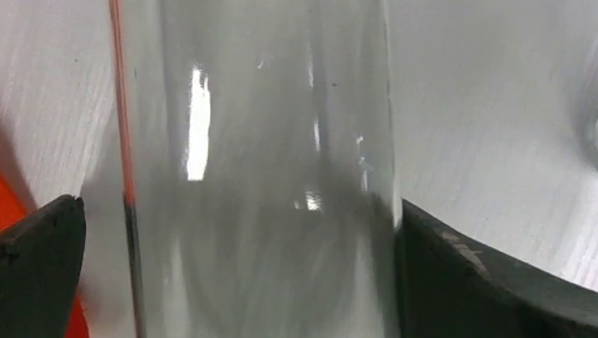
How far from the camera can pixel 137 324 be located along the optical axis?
15.1 centimetres

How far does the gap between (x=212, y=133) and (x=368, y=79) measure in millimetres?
43

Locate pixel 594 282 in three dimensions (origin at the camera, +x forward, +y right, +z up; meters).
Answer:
(0.164, 0.082, -0.032)

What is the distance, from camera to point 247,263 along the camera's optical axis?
0.135 metres

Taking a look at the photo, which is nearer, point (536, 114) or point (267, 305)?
point (267, 305)

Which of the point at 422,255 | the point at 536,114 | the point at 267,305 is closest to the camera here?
the point at 422,255

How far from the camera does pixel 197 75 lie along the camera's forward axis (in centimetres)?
13.1

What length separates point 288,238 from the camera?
0.450 ft

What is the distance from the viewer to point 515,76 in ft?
0.513

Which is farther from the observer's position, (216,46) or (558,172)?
(558,172)

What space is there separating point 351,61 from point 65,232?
0.081 metres

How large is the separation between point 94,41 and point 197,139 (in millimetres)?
44

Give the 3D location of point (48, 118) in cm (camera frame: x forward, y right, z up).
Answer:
(14.5, -7.0, 1.4)

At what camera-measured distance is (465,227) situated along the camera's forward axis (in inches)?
6.27

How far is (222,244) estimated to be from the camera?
134 mm

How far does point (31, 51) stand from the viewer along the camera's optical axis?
0.467ft

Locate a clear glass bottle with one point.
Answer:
(259,152)

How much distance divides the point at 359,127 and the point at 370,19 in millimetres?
30
